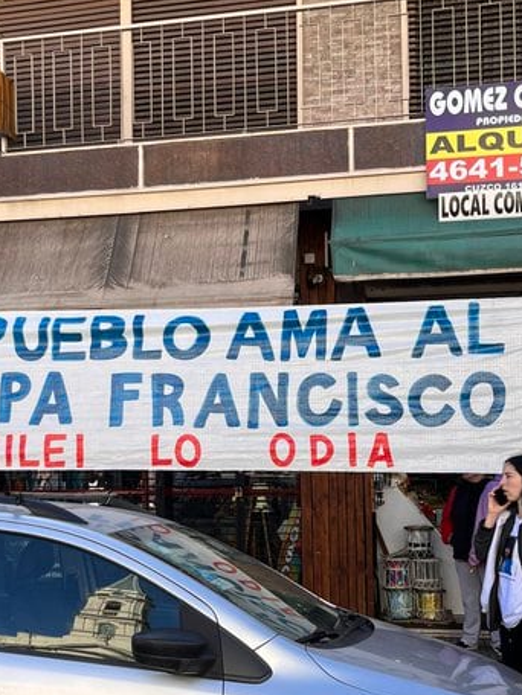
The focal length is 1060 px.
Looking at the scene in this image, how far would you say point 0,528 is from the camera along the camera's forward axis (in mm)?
4124

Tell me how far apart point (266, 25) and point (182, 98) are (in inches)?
41.4

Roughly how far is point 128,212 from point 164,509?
2830mm

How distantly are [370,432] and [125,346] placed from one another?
181 centimetres

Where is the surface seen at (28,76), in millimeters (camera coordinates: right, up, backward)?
(-2313, 2688, -10590)

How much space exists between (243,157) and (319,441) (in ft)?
10.6

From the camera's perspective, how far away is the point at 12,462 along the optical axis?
7.47m

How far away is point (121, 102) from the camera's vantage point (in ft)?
33.8

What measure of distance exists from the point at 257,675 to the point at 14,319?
447 cm

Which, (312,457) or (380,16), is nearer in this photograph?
(312,457)

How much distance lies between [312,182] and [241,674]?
613cm

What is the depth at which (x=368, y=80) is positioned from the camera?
994cm

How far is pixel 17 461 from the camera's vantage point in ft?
24.5

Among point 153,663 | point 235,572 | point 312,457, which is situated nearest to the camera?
point 153,663

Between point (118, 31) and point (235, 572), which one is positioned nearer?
point (235, 572)

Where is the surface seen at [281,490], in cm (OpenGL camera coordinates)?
(19, -133, -986)

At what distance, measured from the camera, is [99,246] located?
9.38 meters

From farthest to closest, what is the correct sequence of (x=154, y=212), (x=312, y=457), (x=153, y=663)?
(x=154, y=212)
(x=312, y=457)
(x=153, y=663)

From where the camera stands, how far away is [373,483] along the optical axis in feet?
31.3

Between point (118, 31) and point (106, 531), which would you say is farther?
point (118, 31)

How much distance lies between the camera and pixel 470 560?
8.52 meters

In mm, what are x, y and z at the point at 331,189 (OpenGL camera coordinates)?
(606, 1353, -9236)

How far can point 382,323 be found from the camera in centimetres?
719
